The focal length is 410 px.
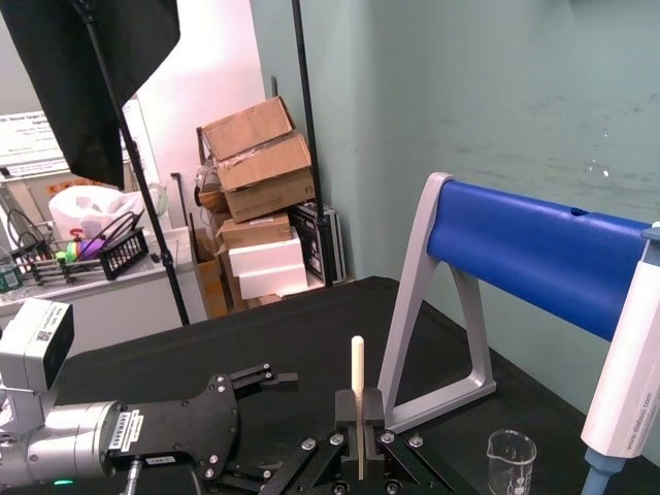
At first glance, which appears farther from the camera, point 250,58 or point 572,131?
point 250,58

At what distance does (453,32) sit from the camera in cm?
87.0

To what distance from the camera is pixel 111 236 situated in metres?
1.15

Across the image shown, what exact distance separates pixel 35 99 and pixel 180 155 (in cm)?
79.0

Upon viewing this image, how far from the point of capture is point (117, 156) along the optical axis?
1.09 meters

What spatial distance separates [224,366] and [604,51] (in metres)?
0.73

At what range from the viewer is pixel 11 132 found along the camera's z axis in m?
2.21

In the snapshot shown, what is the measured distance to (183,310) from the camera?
114.6 cm

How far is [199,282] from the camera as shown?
134.6 centimetres

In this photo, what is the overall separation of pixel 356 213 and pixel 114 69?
921 millimetres

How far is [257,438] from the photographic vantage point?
0.46m

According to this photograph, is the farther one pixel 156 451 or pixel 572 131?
pixel 572 131

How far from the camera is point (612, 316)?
0.23m

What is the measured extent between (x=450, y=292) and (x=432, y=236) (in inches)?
31.83

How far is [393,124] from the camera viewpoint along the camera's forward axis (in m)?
1.19

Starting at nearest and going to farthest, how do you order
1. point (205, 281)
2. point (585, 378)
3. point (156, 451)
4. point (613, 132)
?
point (156, 451)
point (613, 132)
point (585, 378)
point (205, 281)

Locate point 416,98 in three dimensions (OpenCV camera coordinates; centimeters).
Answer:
(21.4, -40.5, 105.3)

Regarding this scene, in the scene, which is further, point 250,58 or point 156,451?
point 250,58

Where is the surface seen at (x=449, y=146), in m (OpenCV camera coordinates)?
(0.278, -0.259, 0.978)

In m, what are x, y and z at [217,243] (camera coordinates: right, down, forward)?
(-0.600, -0.053, 2.084)

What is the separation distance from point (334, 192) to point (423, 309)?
1.13m

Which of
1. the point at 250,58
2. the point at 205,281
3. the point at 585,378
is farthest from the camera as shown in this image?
the point at 250,58

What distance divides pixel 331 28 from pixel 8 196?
130.5 centimetres
